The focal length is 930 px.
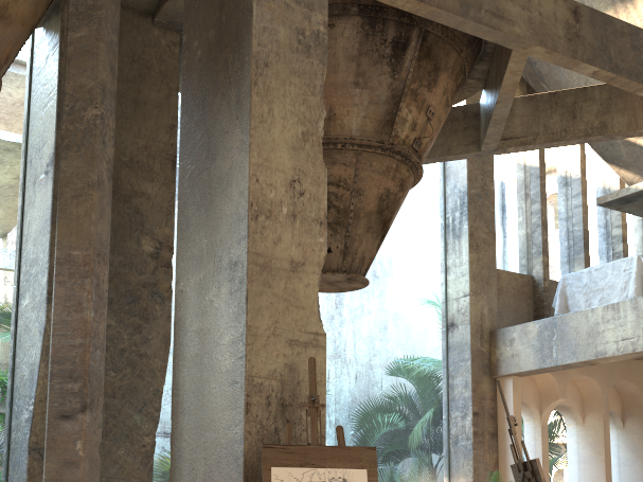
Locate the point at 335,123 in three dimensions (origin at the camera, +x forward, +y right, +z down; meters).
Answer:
(9.66, 0.13, -1.16)

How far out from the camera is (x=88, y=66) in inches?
293

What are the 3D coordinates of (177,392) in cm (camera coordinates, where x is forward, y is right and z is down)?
(661, -104, 109)

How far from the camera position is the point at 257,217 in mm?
6179

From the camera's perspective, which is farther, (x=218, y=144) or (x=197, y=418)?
(x=218, y=144)

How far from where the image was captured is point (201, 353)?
20.9 ft

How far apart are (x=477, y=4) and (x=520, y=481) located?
4.72m

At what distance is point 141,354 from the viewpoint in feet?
30.5

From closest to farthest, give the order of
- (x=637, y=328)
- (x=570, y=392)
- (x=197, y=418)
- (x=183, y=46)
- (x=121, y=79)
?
(x=197, y=418) → (x=183, y=46) → (x=121, y=79) → (x=637, y=328) → (x=570, y=392)

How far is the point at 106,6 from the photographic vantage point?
761 centimetres

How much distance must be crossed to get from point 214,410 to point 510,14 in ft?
17.5

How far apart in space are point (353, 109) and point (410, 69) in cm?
71

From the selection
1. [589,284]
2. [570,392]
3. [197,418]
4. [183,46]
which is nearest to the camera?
[197,418]

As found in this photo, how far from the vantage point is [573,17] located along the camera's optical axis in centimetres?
1004

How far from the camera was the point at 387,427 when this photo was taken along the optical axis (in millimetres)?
54463

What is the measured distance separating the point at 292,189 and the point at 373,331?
171 ft

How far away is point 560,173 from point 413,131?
46.9m

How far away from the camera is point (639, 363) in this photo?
15737 millimetres

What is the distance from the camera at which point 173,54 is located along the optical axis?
10.4 meters

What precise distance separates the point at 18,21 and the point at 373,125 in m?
3.58

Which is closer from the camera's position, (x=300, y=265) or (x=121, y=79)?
(x=300, y=265)

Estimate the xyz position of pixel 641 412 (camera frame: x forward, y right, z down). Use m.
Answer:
(15.55, 5.22, 2.83)

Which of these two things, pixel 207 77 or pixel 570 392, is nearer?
pixel 207 77
